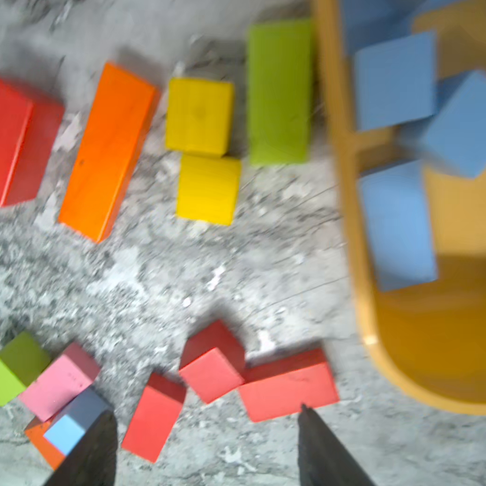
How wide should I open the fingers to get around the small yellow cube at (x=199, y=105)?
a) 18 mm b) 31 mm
b)
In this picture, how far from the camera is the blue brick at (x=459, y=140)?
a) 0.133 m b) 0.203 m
a)
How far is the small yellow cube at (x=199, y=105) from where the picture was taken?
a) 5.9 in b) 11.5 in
a)
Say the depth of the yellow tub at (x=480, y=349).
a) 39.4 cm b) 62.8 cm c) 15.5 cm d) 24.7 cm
c)
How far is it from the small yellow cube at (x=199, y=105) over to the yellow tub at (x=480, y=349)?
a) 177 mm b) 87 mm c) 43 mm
a)
